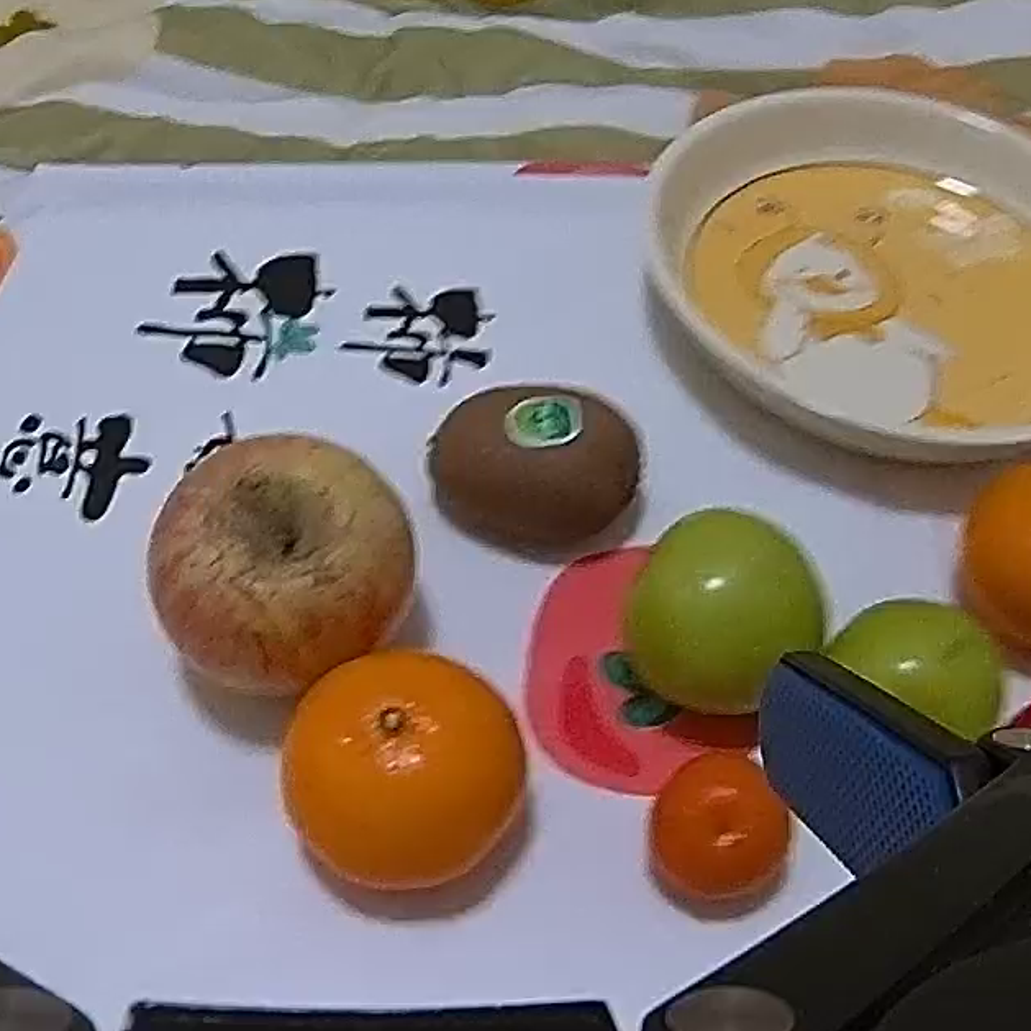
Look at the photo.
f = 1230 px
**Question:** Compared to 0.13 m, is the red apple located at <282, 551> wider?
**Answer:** no

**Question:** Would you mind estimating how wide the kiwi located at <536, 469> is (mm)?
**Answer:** 65 mm

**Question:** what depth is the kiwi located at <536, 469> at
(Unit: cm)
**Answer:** 35.8 cm

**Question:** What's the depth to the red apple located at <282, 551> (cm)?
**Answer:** 31.5 cm

